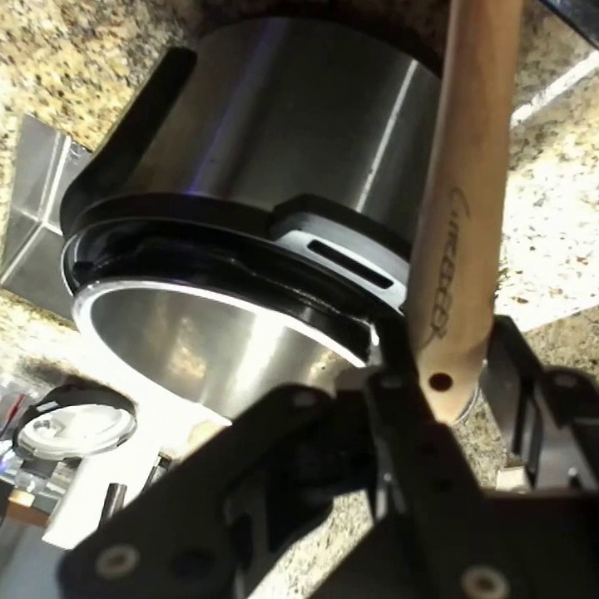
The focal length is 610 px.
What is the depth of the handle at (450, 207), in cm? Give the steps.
Actual span: about 1.9 cm
Edges: (423, 204), (501, 213)
Apparent span = sqrt((501 - 423)^2 + (213 - 204)^2) = 79 px
Depth = focal length * actual span / apparent span = 610 * 1.9 / 79 = 14.7 cm
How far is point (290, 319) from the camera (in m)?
0.275
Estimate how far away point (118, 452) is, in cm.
137.1
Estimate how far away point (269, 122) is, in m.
0.305
